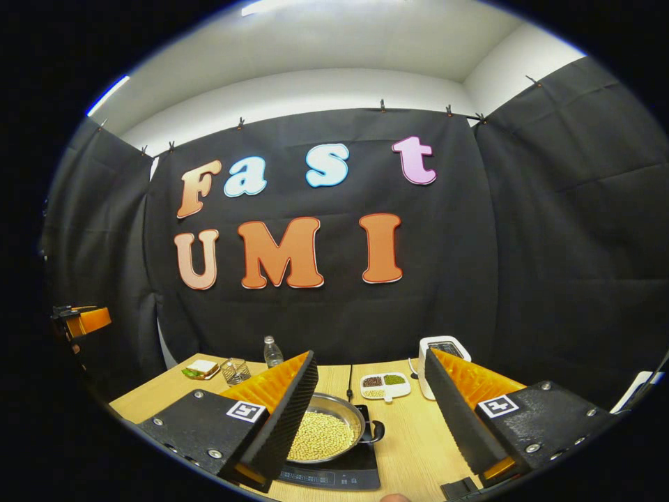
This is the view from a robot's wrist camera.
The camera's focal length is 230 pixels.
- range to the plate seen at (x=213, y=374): 0.683 m
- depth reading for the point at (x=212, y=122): 1.109 m
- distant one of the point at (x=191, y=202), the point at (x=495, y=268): The point at (x=191, y=202)
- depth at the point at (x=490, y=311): 0.813 m
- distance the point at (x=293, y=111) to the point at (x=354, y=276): 1.147 m
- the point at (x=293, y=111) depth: 1.094 m
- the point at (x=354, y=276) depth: 0.902 m
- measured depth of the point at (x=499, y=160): 0.813 m
